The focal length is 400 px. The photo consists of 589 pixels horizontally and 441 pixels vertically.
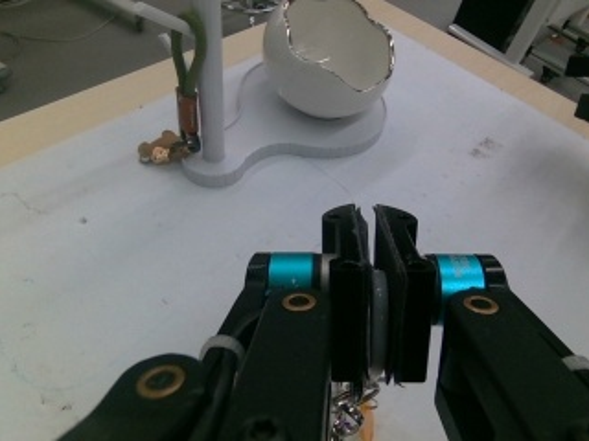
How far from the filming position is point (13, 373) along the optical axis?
0.263 m

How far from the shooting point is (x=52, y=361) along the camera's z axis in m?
0.270

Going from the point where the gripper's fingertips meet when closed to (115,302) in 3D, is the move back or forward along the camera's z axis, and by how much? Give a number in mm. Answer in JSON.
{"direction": "forward", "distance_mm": 185}

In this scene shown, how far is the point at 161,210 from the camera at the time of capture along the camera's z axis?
1.151 feet

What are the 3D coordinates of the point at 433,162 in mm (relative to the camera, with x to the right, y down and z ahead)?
(154, -64, 430)

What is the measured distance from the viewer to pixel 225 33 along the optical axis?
5.601ft

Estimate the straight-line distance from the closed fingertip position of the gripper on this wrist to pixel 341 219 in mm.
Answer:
11

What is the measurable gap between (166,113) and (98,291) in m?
0.206

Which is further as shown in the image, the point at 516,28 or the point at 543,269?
the point at 516,28

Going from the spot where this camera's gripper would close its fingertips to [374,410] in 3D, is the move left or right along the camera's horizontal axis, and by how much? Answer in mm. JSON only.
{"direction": "right", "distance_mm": 35}

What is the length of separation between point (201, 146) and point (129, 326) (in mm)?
164

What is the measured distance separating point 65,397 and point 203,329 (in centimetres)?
8.9

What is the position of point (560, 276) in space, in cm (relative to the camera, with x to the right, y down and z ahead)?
(25.1, 5.3, 35.5)

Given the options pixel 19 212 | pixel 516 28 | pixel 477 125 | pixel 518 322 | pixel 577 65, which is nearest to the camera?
pixel 518 322

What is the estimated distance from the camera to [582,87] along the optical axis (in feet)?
5.997

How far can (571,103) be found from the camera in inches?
22.90

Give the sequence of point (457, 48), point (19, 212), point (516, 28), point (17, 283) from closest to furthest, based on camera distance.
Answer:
point (17, 283), point (19, 212), point (457, 48), point (516, 28)

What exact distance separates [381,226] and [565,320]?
12.72 inches

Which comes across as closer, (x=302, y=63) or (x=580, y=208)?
(x=302, y=63)

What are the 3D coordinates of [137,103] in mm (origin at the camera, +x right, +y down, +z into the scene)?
(-172, -129, 455)

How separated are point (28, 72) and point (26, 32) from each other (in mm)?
252

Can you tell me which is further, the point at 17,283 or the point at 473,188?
the point at 473,188

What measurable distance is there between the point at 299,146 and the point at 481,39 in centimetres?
199.0

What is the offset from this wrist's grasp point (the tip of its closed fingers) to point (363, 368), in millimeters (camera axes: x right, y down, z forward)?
(-4, 24, -28)

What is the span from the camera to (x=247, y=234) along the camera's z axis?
34.6 cm

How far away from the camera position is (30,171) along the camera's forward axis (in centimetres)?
36.0

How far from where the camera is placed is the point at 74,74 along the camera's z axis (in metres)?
1.443
